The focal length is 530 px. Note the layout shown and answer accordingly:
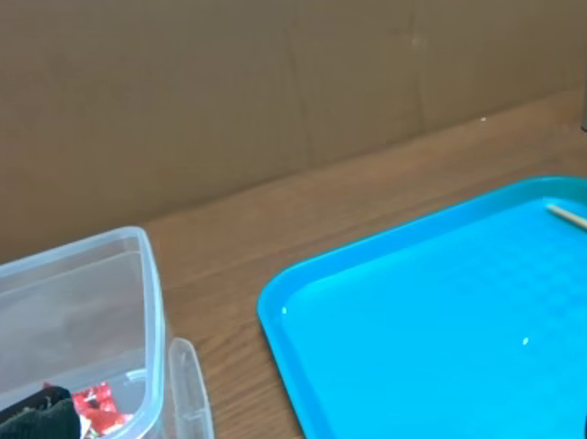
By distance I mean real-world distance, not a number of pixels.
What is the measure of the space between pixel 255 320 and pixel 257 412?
91mm

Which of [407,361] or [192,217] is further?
[192,217]

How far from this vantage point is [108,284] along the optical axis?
35.0 centimetres

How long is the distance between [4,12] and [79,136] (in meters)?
0.126

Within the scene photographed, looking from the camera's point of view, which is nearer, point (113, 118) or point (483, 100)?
point (113, 118)

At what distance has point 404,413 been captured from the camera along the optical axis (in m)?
0.292

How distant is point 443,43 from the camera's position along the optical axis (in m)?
0.612

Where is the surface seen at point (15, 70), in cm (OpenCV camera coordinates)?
(-26.2, -14.1, 52.4)

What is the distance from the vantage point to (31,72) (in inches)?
20.78

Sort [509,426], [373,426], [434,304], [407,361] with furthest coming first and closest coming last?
[434,304] > [407,361] > [373,426] > [509,426]

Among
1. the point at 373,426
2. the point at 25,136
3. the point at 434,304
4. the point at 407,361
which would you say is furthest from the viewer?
the point at 25,136

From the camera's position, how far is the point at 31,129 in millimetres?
549

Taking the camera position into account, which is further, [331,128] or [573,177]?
[331,128]

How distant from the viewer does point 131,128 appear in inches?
22.45

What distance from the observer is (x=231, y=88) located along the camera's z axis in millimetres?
577

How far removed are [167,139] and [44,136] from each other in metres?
0.119

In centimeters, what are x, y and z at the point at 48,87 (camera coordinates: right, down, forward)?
(-23.7, -12.8, 53.6)

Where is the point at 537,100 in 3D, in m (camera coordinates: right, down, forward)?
(0.319, -0.156, 0.673)

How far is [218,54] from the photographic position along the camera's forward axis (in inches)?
22.05

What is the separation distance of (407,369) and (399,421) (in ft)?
0.130

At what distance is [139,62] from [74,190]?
153mm

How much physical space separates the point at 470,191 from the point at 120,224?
0.381 m

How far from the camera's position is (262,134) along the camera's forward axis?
606 millimetres
